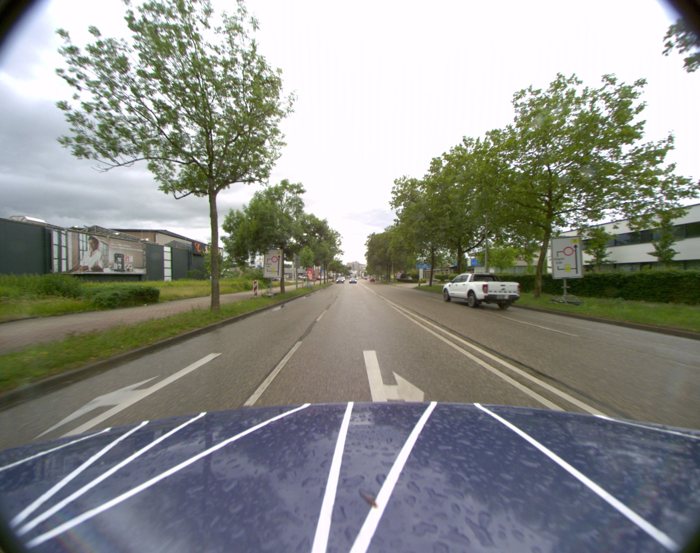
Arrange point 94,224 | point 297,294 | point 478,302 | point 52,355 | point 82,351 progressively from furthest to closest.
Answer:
point 94,224
point 297,294
point 478,302
point 82,351
point 52,355

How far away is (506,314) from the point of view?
1121 cm

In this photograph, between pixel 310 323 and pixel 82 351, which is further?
pixel 310 323

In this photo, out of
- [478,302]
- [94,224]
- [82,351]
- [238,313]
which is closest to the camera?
[82,351]

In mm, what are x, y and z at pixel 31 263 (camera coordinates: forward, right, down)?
(16759, -21816, -1076)

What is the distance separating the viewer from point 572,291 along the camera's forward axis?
1702cm

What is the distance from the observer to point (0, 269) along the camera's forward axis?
15.3m

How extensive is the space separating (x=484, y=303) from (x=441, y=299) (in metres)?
7.32

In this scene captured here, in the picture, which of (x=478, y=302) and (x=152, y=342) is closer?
(x=152, y=342)

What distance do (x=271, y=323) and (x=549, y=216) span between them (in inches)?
631

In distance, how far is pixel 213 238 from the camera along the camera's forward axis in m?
9.54

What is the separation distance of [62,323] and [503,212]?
20.1 metres

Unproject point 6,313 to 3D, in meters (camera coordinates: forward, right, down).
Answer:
(8.57, -12.03, 1.20)

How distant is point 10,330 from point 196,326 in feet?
18.3

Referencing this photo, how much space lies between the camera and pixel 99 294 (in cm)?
1175

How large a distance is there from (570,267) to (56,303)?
2243 cm

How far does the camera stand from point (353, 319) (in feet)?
32.0

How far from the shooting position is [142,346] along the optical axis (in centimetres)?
580

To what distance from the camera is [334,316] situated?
10610 millimetres

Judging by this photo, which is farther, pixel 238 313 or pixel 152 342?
pixel 238 313

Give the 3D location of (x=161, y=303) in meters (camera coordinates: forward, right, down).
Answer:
(14.06, -10.86, 1.40)

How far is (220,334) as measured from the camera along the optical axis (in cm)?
777

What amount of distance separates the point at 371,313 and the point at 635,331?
8882 mm
